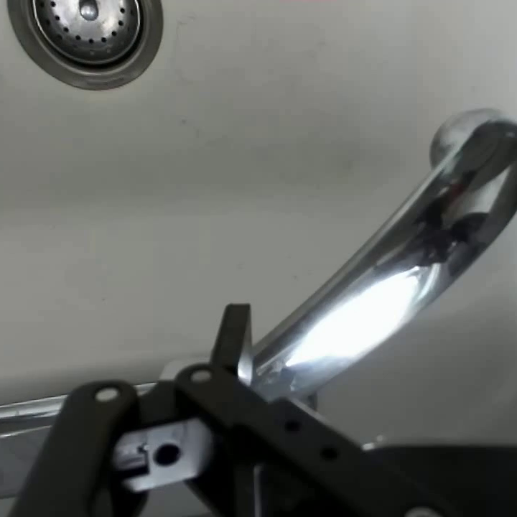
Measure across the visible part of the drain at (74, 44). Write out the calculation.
True size ~ 10.5 cm
Edge pixels: (21, 44), (159, 44)
Apparent size = 159 - 21 = 138 px
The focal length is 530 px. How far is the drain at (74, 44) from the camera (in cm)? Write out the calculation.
Distance from the camera = focal length * true size / apparent size = 530 * 10.5 / 138 = 40.3 cm
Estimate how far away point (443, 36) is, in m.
0.46
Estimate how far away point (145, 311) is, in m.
0.43
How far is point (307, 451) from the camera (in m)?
0.09
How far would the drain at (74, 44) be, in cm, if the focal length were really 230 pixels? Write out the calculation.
Distance from the camera = focal length * true size / apparent size = 230 * 10.5 / 138 = 17.5 cm
